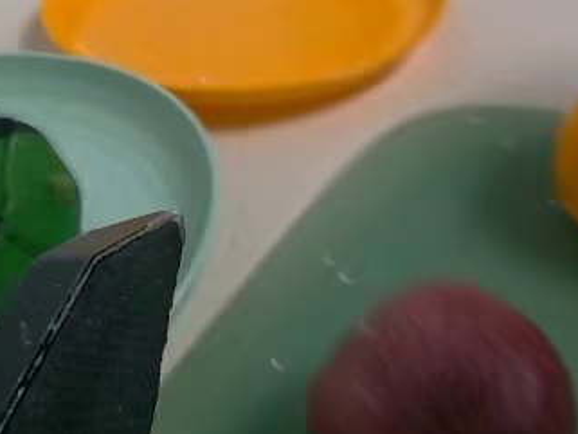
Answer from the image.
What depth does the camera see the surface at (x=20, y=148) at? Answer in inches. It's 8.4 in away.
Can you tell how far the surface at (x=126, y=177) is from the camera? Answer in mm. Around 266 mm.
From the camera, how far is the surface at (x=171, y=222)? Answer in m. 0.099 m from the camera.
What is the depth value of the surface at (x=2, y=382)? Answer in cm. Estimated at 6.4 cm.
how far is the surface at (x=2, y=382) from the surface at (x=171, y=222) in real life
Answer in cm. Best guess: 3.8 cm.
